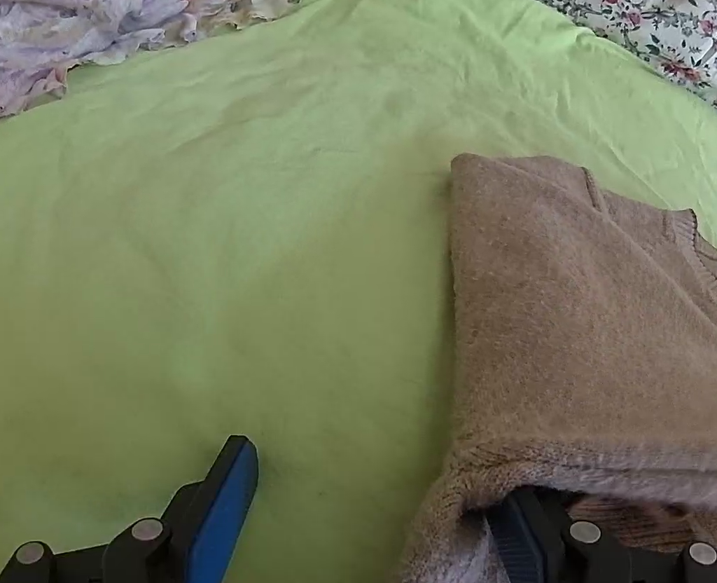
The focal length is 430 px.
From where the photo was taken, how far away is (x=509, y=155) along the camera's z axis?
255 mm

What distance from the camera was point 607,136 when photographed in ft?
1.070

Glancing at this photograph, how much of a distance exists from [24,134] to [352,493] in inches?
10.39

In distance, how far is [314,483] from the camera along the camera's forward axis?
4.29 inches

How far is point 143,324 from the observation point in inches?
5.10

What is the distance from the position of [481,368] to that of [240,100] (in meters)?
0.207

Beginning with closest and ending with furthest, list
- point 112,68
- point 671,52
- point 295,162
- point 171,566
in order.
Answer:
point 171,566, point 295,162, point 112,68, point 671,52

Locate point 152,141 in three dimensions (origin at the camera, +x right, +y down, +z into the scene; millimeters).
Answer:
(-105, -79, 195)

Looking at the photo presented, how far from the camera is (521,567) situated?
0.070 meters

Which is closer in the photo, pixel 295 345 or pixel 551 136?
pixel 295 345

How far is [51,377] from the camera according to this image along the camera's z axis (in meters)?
0.112

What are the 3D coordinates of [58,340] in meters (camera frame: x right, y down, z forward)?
(-0.102, 0.014, 0.120)

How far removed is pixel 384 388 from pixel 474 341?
3.3 centimetres

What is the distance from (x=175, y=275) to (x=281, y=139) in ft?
0.335

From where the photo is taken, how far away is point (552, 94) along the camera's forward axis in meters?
0.339

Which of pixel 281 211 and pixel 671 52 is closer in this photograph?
pixel 281 211

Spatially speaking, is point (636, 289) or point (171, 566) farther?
point (636, 289)

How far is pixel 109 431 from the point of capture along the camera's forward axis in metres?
0.107

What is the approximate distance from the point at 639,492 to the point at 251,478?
0.105 m

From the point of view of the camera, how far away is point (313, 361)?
0.133 metres

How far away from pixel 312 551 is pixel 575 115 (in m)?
0.384

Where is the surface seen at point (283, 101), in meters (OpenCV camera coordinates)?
(-0.045, -0.116, 0.242)

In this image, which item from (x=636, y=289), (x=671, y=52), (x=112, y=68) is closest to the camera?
(x=636, y=289)
